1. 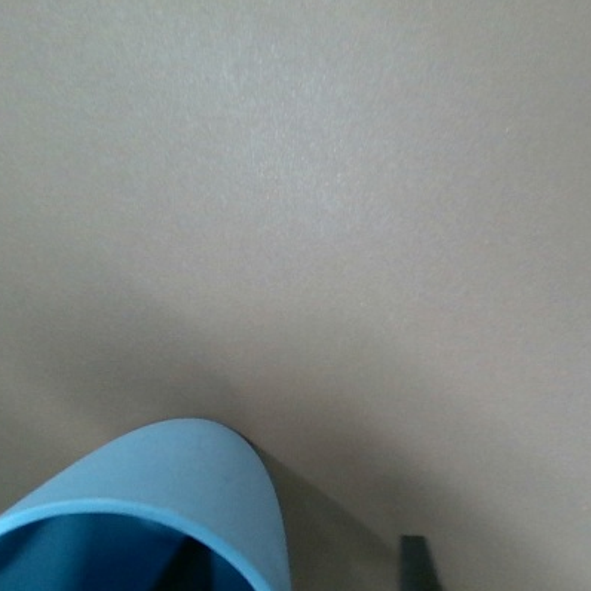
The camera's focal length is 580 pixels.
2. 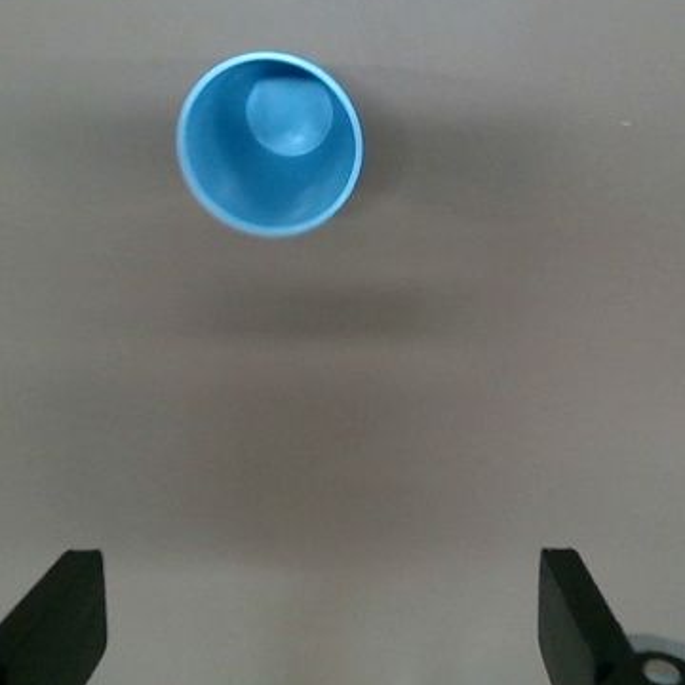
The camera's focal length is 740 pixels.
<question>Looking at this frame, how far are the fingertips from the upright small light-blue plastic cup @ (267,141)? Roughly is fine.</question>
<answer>288 millimeters.</answer>
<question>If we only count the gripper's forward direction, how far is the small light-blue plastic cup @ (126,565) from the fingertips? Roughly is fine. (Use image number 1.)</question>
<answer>22 millimeters.</answer>
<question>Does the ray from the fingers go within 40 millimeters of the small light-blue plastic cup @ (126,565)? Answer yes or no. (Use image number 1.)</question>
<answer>No.</answer>
